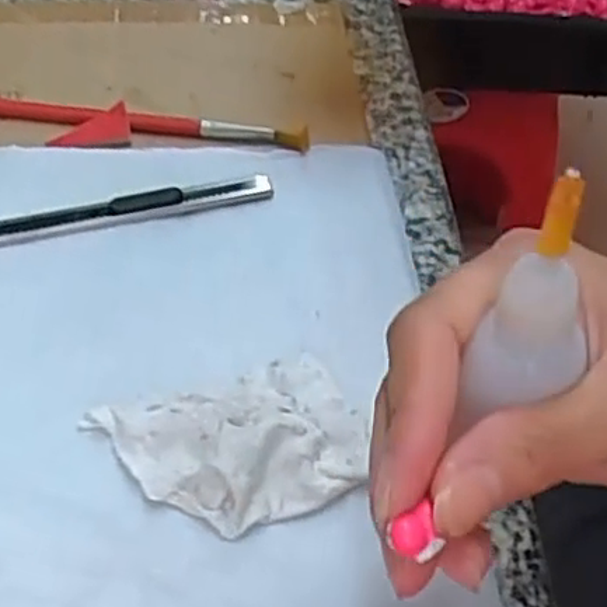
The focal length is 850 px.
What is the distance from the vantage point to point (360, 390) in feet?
0.918

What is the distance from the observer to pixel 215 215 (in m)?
0.348

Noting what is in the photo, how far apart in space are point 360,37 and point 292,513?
289mm

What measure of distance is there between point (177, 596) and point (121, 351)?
3.59 inches

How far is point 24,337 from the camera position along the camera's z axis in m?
0.305

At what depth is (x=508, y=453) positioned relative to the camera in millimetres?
172

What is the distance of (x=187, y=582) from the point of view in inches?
9.69

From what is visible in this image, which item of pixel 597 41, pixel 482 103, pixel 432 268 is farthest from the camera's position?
pixel 482 103

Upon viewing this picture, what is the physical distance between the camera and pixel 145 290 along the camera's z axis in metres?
0.321

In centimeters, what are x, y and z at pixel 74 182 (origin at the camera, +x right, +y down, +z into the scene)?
(-9.3, -5.0, 35.2)

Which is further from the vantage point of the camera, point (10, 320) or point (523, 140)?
point (523, 140)

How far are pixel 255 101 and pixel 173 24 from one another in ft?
0.239

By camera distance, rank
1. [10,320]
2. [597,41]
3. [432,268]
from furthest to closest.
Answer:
1. [597,41]
2. [432,268]
3. [10,320]

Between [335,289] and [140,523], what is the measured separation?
115 mm

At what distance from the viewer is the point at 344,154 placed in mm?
381

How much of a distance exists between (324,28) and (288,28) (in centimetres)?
2.1

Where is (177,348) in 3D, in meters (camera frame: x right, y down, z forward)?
(-0.044, 0.015, 0.303)

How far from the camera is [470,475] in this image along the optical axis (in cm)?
16.9

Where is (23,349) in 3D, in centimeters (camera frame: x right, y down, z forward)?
(-9.6, 1.5, 30.1)

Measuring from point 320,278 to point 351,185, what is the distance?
0.061 metres

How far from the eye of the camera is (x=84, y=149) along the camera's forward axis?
36.7 centimetres

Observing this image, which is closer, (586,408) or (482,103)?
(586,408)

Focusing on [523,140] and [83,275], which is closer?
[83,275]
